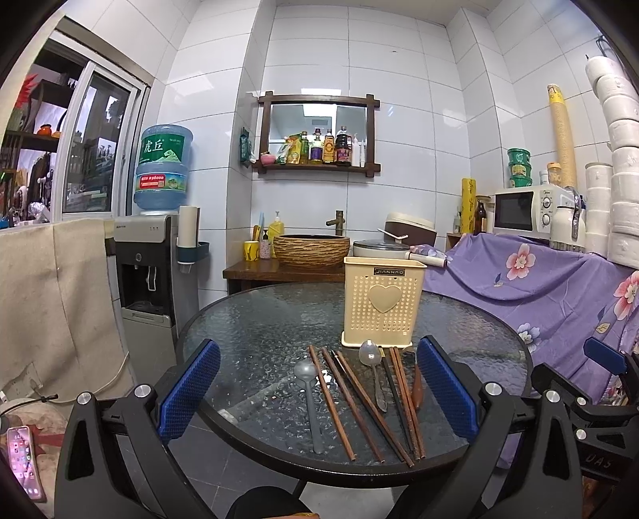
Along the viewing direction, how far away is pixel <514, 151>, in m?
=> 0.871
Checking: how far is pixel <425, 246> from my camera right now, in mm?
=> 1175
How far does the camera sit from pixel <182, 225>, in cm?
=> 85.7
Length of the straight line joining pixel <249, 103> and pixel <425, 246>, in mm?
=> 1268
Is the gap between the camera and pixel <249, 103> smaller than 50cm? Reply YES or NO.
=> NO
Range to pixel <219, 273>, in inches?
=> 43.9
